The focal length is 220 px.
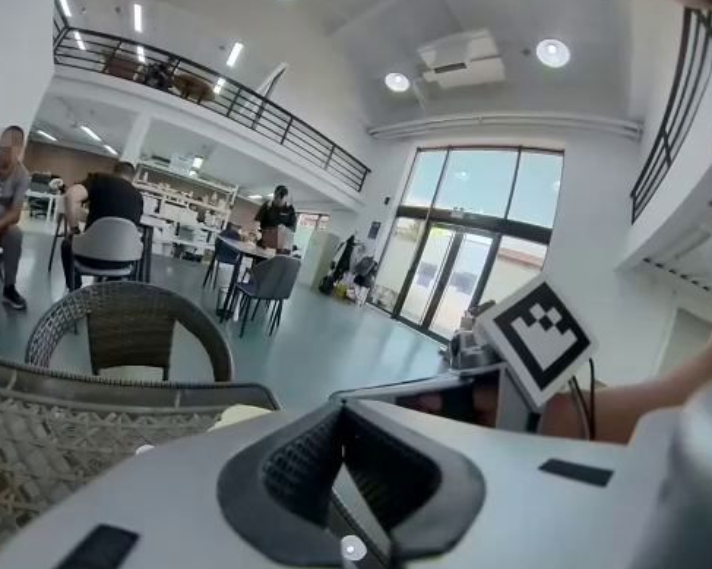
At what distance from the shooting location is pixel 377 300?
17.091 feet

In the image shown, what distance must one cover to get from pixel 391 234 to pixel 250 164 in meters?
3.536

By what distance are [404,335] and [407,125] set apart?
4.634 metres

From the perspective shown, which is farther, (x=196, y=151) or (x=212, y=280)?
(x=196, y=151)

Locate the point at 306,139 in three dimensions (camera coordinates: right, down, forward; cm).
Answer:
(-105.3, -325.5, 438.5)

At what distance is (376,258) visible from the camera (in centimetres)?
511.4

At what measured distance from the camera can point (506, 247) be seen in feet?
12.074

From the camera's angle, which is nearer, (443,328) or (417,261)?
(443,328)

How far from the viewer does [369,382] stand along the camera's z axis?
6.097ft

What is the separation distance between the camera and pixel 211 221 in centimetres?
369.8

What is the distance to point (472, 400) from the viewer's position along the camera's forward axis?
12.8cm

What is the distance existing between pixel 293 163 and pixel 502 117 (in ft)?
13.955

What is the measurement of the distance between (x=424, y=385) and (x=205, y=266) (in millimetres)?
4340

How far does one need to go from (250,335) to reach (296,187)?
4359 mm

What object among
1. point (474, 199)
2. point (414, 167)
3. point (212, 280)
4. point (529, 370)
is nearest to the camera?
point (529, 370)

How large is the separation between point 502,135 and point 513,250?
231.0 centimetres

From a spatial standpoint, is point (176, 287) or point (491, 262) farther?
point (491, 262)

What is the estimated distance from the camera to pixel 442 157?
15.221 feet

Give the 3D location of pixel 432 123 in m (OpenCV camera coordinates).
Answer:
(1.712, -3.519, 4.192)

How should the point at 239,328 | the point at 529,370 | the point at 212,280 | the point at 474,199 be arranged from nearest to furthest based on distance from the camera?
the point at 529,370 < the point at 239,328 < the point at 212,280 < the point at 474,199

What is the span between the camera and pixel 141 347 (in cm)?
47.2

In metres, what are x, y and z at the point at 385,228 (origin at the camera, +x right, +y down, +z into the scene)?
(0.684, -1.290, 5.064)

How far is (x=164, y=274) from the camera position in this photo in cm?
235.6
